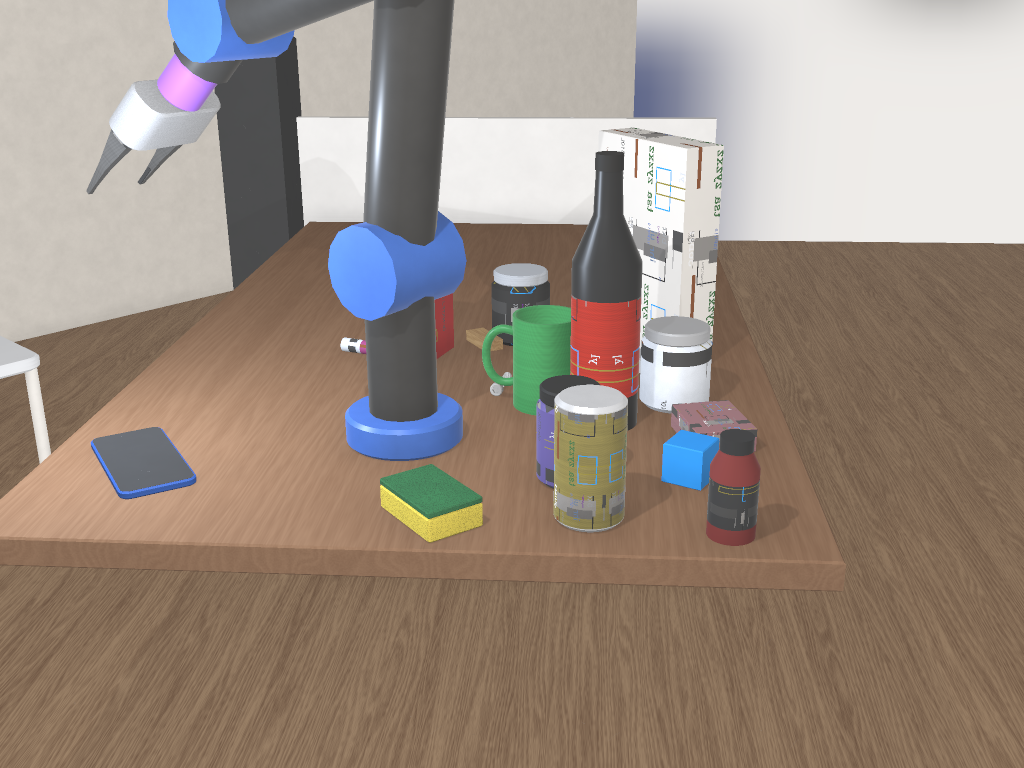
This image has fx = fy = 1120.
What is the direct line distance between the bottle near x=733, y=490 and the mug near x=533, y=351? 35.5 centimeters
Determine the distance from the point at x=753, y=530 to the phone near x=142, y=463. 61.5 centimeters
The bottle near x=733, y=490 and the mug near x=533, y=351: which of them is farther from the lens? the mug
What's the distance from my viewpoint to the phone near x=142, y=463? 115.1 centimeters
Depth to the point at x=753, y=530, please. 100.2 centimeters
the depth at the point at x=383, y=51? 104.2 centimeters
